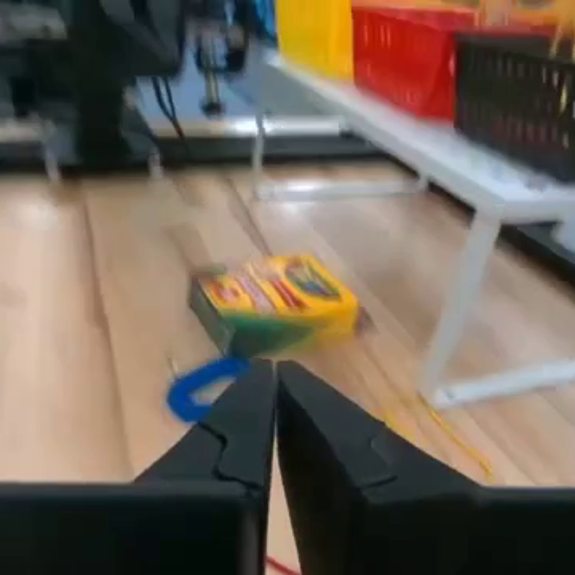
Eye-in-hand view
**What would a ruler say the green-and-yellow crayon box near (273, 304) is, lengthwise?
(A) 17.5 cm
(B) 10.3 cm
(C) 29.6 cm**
B

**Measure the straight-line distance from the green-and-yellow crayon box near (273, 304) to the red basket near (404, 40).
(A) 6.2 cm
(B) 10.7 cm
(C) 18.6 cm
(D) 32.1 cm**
C

